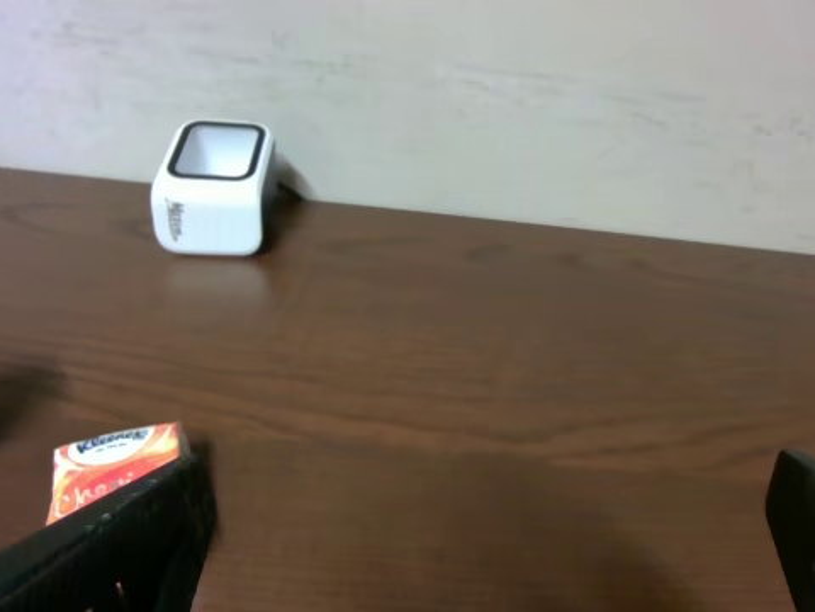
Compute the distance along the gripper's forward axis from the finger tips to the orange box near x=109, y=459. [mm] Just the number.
124

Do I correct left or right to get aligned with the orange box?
left

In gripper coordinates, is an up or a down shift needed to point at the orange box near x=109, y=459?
down

